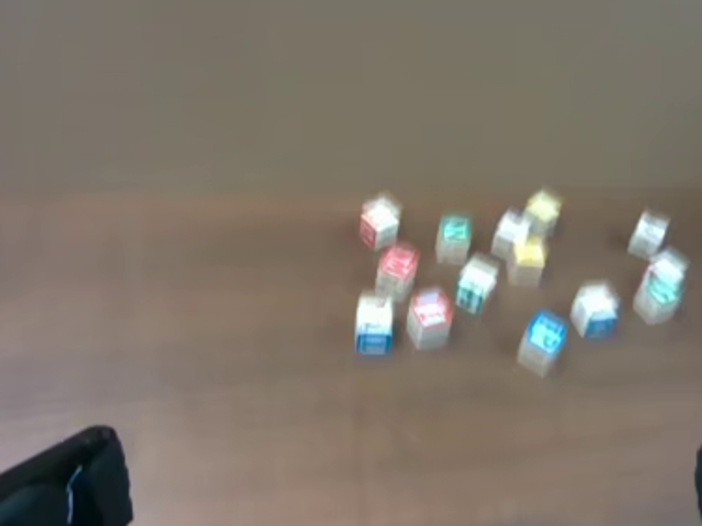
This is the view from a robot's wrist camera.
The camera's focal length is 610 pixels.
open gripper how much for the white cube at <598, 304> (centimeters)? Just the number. 4.3
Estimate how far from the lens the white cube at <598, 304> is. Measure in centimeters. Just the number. 57.2
